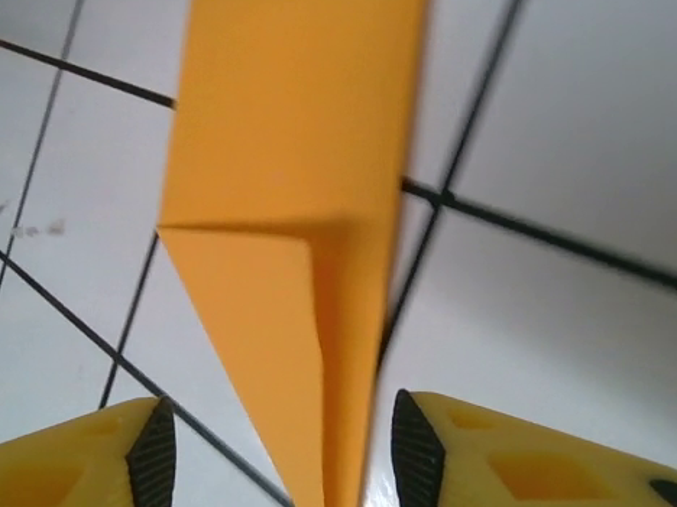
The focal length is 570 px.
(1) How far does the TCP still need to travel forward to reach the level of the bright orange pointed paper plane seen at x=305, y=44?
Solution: about 11.9 cm
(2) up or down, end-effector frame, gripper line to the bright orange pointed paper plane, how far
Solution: 4.0 cm up
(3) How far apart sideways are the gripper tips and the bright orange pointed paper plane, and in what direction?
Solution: 0.8 cm to the right
